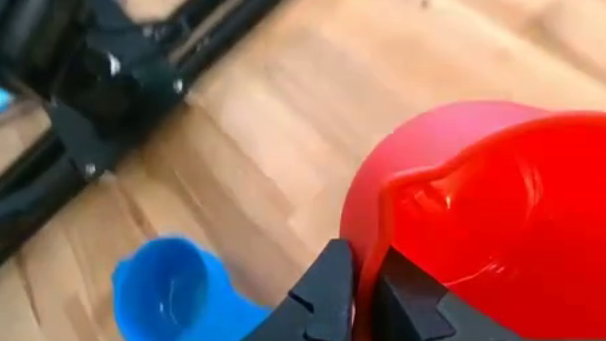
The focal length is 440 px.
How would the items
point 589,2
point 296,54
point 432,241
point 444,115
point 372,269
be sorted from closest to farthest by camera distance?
1. point 372,269
2. point 444,115
3. point 432,241
4. point 589,2
5. point 296,54

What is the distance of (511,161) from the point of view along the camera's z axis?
0.129m

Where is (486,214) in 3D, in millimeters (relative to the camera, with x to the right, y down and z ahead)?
(58, 14, 135)

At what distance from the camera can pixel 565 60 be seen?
0.304 metres

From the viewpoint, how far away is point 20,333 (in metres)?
0.380

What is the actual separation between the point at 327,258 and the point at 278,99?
30.0 cm

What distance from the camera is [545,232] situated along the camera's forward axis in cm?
13.1

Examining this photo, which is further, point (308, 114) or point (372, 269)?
point (308, 114)

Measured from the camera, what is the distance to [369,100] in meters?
0.347

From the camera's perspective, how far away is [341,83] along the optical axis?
363 mm

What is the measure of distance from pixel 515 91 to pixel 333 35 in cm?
16.0

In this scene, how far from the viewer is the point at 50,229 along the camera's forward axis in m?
0.415

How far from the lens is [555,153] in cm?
12.0

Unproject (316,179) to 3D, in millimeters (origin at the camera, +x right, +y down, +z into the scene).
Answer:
(11, 8, 337)

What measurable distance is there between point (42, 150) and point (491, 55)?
0.421 m

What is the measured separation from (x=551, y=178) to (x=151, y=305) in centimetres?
28.8

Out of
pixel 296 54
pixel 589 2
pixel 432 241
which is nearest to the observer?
pixel 432 241

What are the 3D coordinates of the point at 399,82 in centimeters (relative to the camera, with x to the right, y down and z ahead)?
(7.7, -7.0, 34.5)

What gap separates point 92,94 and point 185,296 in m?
0.183

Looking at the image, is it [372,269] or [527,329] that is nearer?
[372,269]

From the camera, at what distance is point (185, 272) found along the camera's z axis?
12.96 inches

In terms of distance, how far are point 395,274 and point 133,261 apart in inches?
10.70

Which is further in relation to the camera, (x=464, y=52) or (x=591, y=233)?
(x=464, y=52)
